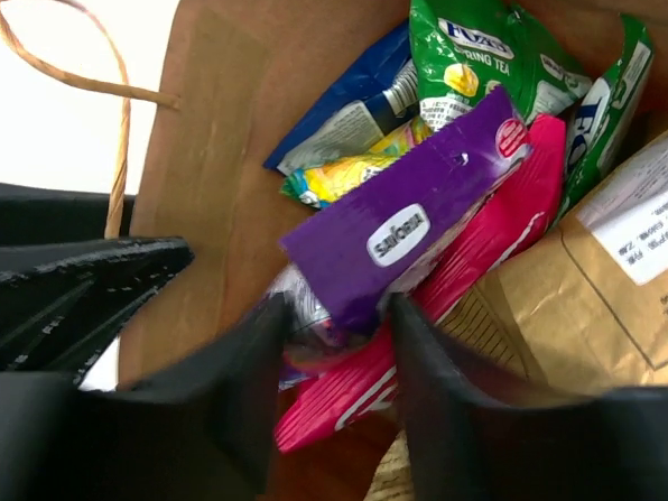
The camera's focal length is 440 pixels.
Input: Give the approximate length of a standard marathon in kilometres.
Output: A standard marathon is about 42.2 kilometres long.
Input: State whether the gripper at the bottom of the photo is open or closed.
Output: The gripper is partly open, with a gap between its two blurry dark fingers.
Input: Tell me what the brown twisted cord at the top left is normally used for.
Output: It is normally used as a handle for carrying a paper bag.
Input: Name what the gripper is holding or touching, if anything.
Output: Apparently the purple packet
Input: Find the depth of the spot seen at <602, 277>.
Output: Around 0.117 meters.
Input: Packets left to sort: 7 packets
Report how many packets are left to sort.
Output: There are 7 packets left to sort.
